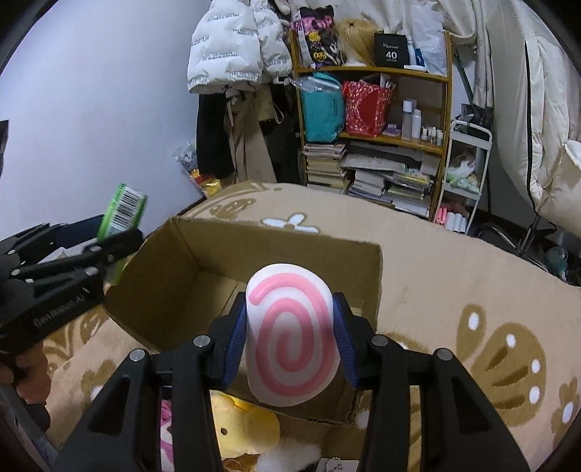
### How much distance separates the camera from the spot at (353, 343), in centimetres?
It's 7.7 centimetres away.

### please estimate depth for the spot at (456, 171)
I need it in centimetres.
I'd say 73.9 centimetres.

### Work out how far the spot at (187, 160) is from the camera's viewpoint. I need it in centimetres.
It's about 104.0 centimetres away.

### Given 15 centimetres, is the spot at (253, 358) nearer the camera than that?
Yes.

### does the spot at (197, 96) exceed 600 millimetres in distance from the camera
Yes.

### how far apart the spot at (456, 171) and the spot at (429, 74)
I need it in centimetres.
43.0 centimetres

